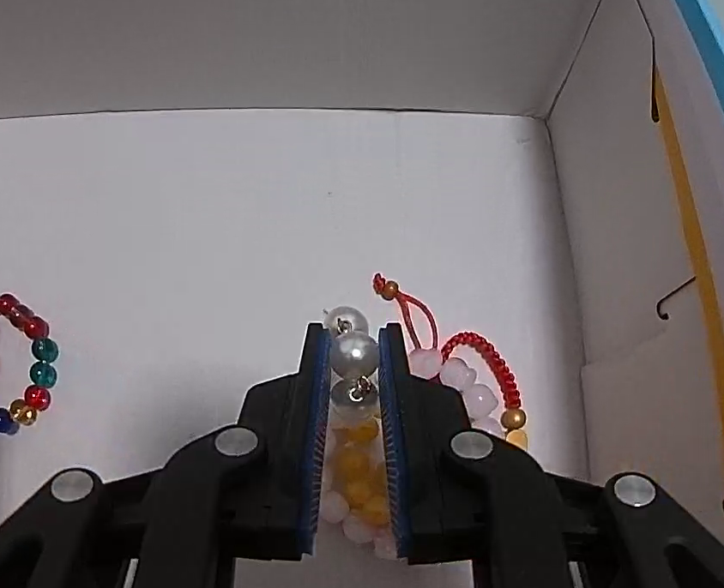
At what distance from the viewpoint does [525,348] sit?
0.628ft

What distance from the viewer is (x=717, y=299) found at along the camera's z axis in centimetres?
10.5

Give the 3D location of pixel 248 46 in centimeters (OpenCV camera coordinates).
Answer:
(-4.5, -9.5, 18.6)

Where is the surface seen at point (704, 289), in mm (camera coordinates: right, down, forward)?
(83, 2, 110)

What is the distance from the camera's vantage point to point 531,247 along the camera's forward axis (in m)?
0.204

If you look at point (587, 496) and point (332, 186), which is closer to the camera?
point (587, 496)

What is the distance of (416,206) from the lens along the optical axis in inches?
8.24

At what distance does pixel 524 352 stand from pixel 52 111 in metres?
0.241

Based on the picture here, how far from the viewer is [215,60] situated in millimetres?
193

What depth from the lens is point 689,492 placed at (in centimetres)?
11.3

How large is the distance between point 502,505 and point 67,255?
201mm

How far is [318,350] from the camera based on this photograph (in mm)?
112

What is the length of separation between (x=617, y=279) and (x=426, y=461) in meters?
0.115

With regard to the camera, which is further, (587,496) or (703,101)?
(703,101)

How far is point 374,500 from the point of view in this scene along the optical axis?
166 mm

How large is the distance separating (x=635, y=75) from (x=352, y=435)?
14.7 cm

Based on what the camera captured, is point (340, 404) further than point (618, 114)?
No

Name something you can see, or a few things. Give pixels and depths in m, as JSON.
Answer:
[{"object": "white box", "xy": [216, 212], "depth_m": 0.208}]
